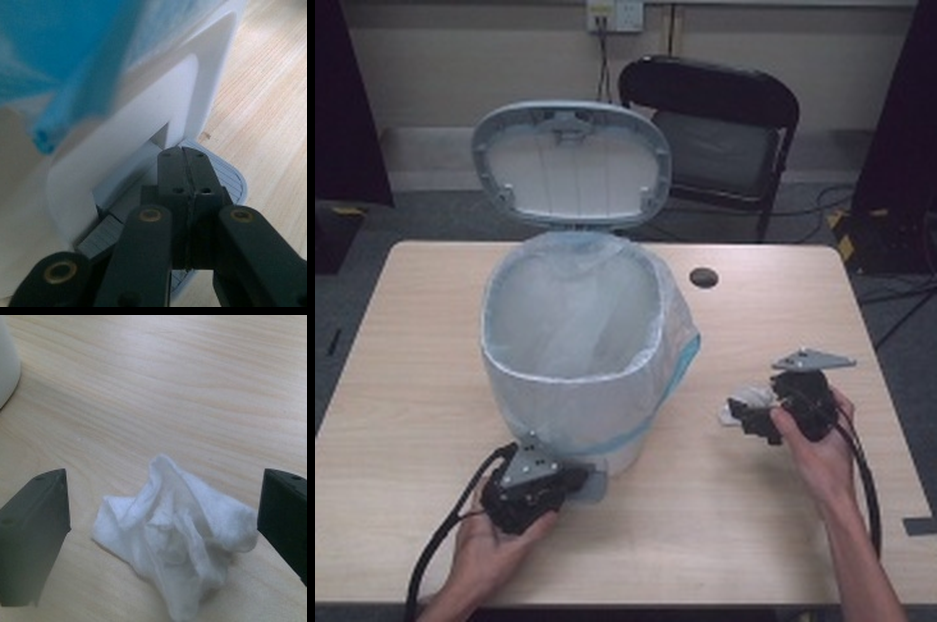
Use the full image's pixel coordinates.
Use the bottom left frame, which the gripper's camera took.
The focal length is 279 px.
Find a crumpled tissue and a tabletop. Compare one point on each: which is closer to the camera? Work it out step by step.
Crumpled tissue: at (177, 536), depth ≈ 11.7 cm
Tabletop: at (265, 397), depth ≈ 19.6 cm
Depths: 11.7 < 19.6
Closer to the camera: crumpled tissue
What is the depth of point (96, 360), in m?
0.228
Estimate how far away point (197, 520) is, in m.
0.096
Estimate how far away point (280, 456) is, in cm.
17.0
